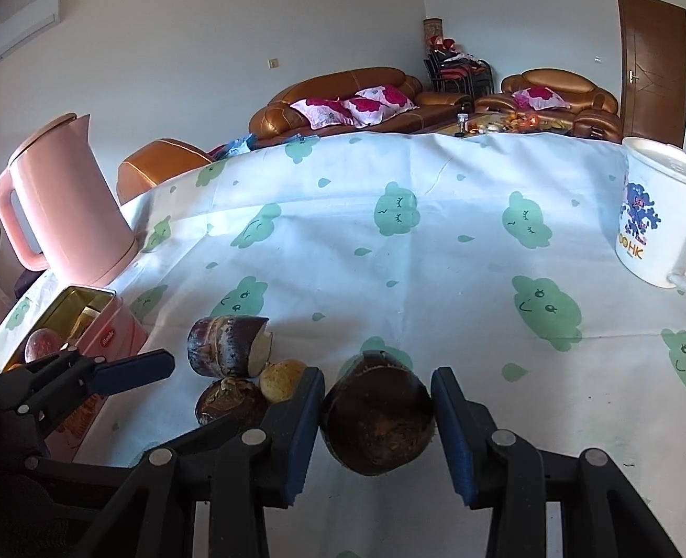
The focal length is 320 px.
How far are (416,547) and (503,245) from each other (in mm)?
219

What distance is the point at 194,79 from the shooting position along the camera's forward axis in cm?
199.4

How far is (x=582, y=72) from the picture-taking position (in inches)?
90.76

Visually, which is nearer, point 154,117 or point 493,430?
point 493,430

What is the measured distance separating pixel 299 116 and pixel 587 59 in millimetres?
3253

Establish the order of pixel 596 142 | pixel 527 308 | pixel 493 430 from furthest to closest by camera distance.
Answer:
1. pixel 596 142
2. pixel 527 308
3. pixel 493 430

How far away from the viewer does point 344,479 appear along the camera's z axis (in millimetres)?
124

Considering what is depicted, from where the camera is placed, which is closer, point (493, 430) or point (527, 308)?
point (493, 430)

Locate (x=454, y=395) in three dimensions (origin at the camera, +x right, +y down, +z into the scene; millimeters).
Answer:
(35, 37, 94)

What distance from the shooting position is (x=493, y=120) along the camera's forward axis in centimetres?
176.4

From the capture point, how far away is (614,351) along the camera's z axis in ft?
0.436

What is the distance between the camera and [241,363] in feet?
0.530

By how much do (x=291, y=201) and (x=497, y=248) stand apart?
215mm

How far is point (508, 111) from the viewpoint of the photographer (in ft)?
8.192

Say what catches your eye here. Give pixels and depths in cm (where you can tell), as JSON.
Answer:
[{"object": "pink kettle", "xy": [65, 199]}, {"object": "white mug", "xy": [670, 225]}, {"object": "desk", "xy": [424, 272], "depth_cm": 22.5}]

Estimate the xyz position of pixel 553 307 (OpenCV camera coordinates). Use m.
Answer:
(0.132, 0.017, 0.171)

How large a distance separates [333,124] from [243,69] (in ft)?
3.382

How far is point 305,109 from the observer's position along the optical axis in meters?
2.244
